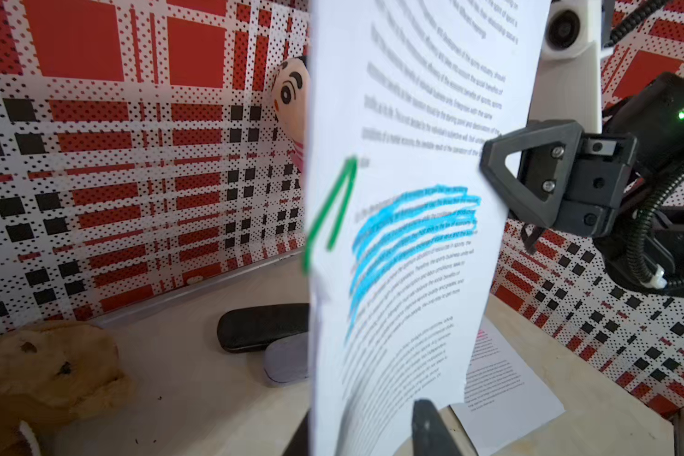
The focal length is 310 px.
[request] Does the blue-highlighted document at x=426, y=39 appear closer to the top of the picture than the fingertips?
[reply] yes
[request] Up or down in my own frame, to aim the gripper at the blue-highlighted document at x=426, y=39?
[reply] up
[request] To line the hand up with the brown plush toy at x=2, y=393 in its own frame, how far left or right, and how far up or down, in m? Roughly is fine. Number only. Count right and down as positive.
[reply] [-0.33, 0.15]
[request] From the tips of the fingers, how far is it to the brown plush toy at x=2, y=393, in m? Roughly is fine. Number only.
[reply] 0.39
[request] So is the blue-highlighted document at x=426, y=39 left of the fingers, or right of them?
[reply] right
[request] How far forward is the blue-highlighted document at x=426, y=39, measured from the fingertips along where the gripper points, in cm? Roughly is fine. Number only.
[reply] 6
